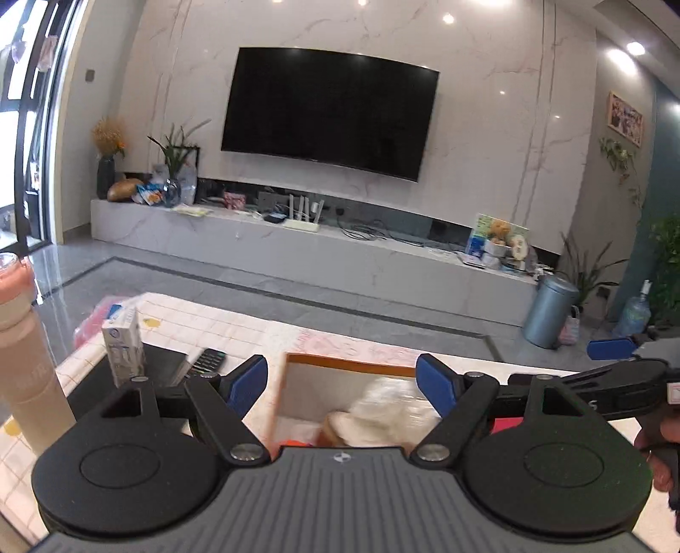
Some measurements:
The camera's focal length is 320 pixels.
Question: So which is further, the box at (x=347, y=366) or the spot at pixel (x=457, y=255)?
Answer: the spot at pixel (x=457, y=255)

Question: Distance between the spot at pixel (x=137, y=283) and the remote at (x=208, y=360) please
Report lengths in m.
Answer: about 1.32 meters

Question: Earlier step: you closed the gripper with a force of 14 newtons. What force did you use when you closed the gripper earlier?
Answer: I closed the gripper with a force of 14 newtons.

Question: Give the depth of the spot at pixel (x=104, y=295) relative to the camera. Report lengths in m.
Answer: about 1.26 meters

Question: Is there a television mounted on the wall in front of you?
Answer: Yes, a television is mounted on the wall.

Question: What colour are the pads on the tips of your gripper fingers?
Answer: Blue

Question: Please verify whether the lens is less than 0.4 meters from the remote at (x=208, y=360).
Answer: nope

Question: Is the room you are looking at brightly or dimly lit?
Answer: Brightly lit

